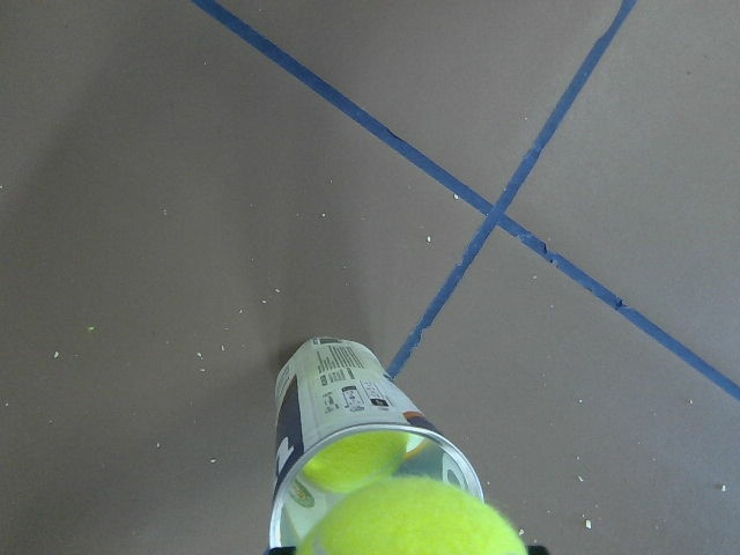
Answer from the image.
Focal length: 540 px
**depth check: the point at (667, 164) beyond the point at (391, 512)? Write 1 for yes and 0 for no.**
1

**What's the range from the camera to the point at (692, 20)? Round it.**
Approx. 0.42 meters.

**Are the camera and the point at (510, 103) separated by more than 0.3 meters? Write 1 for yes and 0 for no.**
1

**What's the depth to the point at (332, 59)? Round it.**
Approx. 0.38 meters.

